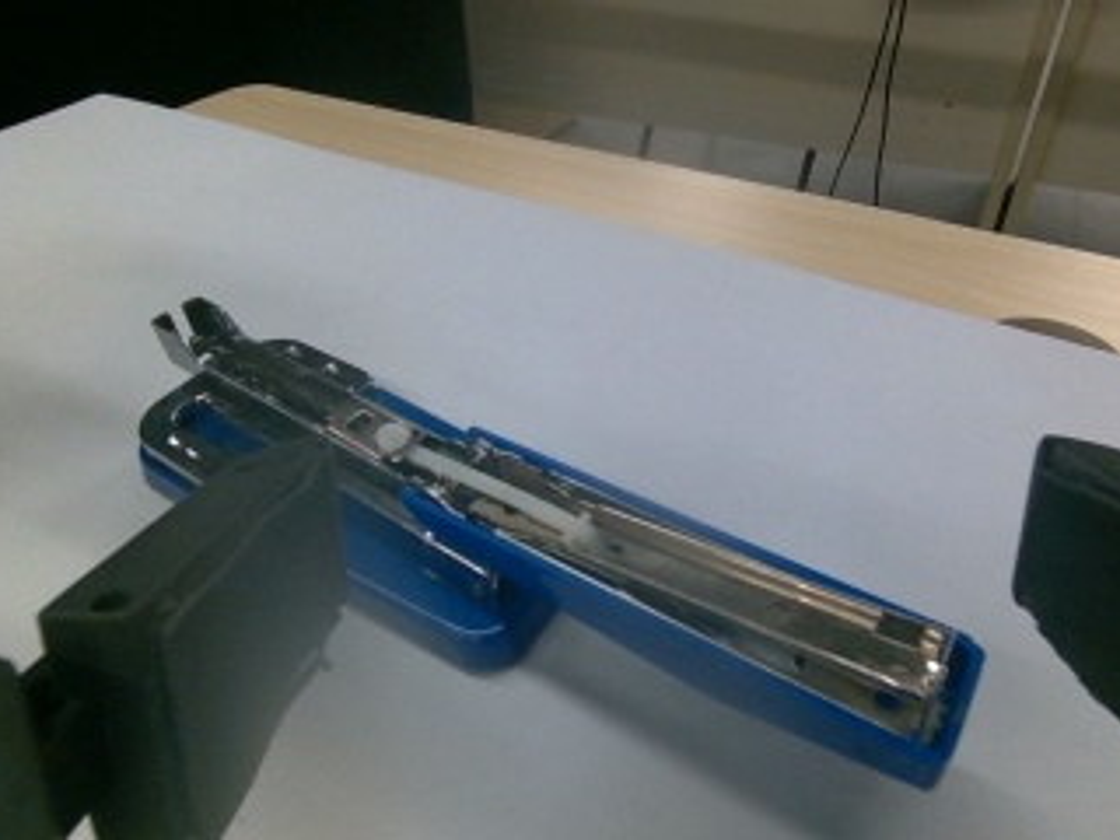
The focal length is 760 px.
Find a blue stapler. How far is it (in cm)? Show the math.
Position in the image: (495, 540)
Edge pixels: (497, 666), (581, 473)
Size in pixels = √((581 − 497)² + (666 − 473)²) = 210 px
True size ≈ 4.5 cm
Distance = focal length × true size / size in pixels = 760 × 4.5 / 210 = 16.3 cm
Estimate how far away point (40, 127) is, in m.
0.436
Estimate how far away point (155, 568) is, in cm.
6.4
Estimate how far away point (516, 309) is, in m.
0.267
